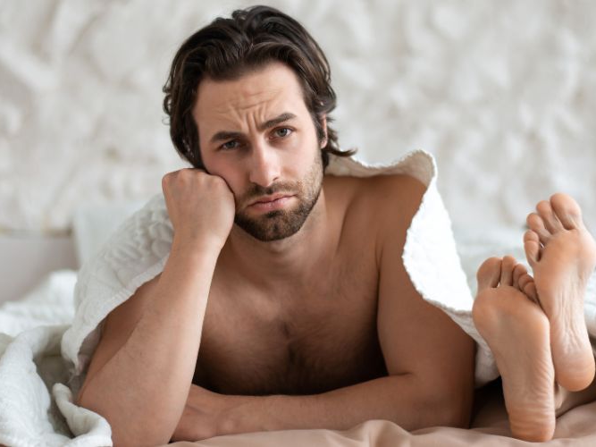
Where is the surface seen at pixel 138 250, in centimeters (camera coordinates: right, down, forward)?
(-27, 5, 143)

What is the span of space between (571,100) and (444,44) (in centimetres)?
47

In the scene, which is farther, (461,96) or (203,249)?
(461,96)

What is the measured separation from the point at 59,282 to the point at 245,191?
3.46 ft

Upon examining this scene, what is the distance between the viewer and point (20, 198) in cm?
291

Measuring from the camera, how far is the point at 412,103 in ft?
9.54

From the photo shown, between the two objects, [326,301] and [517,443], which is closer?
[517,443]

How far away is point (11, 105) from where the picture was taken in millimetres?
2910

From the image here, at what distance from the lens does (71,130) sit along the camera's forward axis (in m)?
2.91

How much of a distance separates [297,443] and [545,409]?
339 millimetres

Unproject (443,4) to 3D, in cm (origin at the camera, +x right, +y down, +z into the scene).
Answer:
(50, -75, 289)

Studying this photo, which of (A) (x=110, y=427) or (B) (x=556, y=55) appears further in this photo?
(B) (x=556, y=55)

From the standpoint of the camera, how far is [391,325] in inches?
54.9

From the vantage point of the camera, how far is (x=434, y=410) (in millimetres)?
1281

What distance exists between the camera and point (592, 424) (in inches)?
47.1

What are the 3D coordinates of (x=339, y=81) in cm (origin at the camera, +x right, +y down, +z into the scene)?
(14, -49, 290)

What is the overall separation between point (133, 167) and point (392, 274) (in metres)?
1.68

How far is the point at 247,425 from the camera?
49.0 inches

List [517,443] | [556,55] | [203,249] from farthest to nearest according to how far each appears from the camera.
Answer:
[556,55]
[203,249]
[517,443]

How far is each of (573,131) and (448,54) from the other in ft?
1.63

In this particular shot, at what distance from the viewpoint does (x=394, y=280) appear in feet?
4.69

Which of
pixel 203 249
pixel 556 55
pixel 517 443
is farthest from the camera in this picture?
pixel 556 55

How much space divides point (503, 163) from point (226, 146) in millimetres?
1681
